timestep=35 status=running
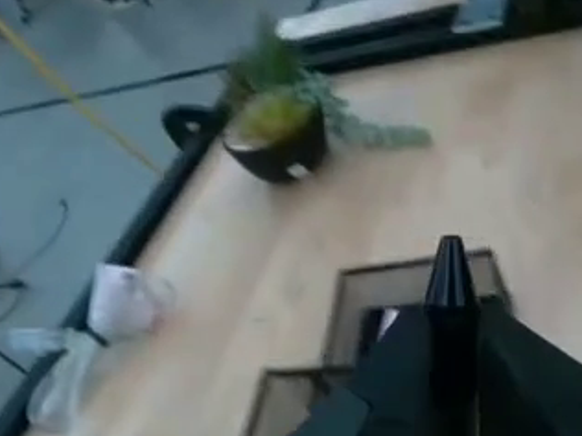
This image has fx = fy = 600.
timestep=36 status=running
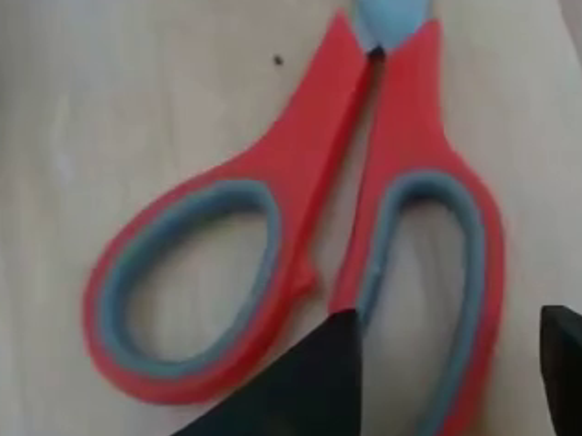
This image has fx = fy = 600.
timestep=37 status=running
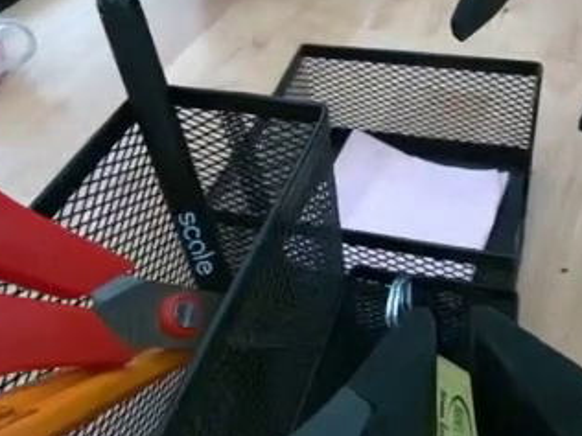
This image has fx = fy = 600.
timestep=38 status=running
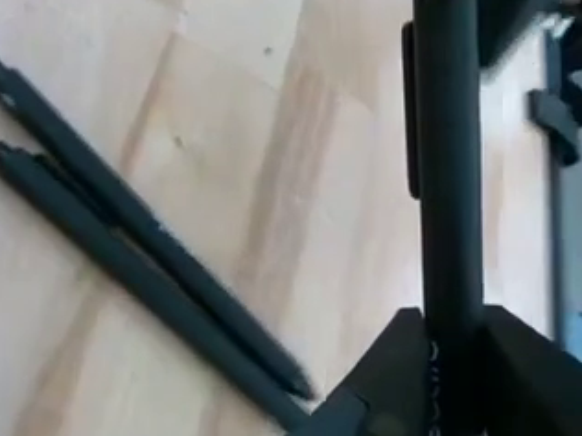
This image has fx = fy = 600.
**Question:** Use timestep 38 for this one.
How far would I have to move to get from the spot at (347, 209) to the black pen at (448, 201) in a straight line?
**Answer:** 156 millimetres

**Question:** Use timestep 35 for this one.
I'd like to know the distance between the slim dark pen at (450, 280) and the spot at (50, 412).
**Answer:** 458 millimetres

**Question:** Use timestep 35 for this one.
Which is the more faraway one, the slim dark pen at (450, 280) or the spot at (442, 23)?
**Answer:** the spot at (442, 23)

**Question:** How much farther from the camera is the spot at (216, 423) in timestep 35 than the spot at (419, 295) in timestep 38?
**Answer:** 166 millimetres

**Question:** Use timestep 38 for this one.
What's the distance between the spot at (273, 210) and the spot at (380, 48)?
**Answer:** 113 millimetres

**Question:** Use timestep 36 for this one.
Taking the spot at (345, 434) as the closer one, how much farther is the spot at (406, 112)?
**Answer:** 40 millimetres

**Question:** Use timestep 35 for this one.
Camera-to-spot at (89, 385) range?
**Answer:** 502 millimetres

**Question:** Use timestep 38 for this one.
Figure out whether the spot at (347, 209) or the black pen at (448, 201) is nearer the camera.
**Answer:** the black pen at (448, 201)

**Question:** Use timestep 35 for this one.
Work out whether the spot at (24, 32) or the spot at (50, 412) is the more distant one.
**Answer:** the spot at (24, 32)

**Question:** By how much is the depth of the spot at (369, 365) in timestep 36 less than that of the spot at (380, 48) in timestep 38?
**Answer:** 171 millimetres

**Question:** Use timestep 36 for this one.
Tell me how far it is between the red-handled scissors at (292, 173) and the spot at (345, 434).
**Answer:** 56 millimetres

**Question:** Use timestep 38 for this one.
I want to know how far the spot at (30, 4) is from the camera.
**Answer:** 195 millimetres

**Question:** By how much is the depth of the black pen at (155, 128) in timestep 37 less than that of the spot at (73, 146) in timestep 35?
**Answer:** 3054 millimetres

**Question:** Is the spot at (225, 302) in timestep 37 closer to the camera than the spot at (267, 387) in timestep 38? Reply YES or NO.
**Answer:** YES

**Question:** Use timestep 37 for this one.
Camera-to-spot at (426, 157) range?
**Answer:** 261 millimetres

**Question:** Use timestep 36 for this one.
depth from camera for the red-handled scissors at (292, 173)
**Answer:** 125 millimetres

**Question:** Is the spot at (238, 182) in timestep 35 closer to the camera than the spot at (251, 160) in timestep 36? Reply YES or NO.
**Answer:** NO

